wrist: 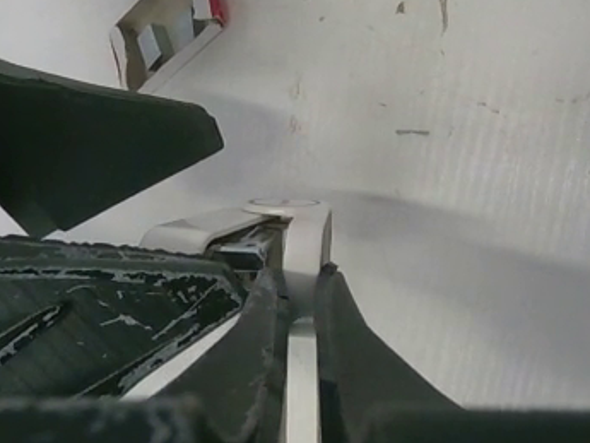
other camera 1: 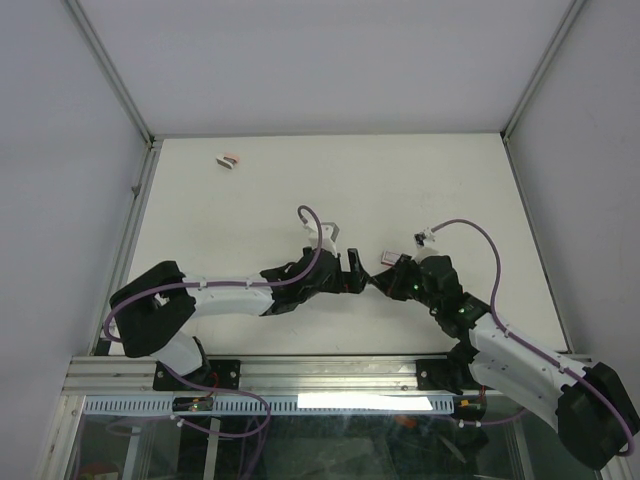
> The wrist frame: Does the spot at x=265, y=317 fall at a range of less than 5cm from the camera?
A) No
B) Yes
A
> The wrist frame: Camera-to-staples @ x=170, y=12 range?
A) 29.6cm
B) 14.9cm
A
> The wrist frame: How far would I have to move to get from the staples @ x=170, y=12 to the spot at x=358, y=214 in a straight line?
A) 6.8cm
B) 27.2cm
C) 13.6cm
C
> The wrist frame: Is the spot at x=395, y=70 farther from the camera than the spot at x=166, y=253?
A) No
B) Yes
B
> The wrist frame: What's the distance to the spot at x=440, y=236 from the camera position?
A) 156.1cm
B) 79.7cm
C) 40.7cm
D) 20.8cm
D
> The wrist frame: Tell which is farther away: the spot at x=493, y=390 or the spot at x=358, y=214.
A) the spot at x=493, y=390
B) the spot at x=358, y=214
B
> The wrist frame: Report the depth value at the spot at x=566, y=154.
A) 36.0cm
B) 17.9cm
B
